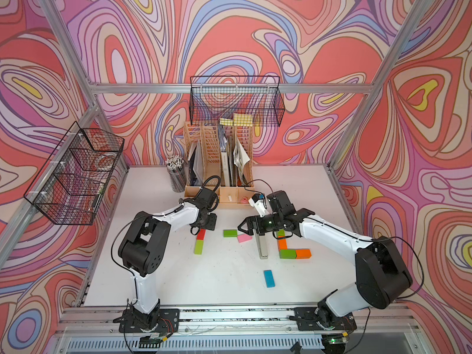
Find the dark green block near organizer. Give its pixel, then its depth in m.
(284, 254), 0.902 m
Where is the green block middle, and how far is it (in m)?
(227, 232), 0.959 m
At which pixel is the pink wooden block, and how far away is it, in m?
(242, 238), 0.940 m
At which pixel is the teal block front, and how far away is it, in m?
(269, 279), 0.832 m
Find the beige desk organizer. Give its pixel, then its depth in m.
(221, 157), 0.876 m
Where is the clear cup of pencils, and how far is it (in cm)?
(176, 166), 97.5 cm
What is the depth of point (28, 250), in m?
0.649
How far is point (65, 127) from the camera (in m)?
0.774
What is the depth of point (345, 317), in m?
0.749
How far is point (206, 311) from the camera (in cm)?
78.3
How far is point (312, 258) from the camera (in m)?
0.899
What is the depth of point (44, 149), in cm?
69.0
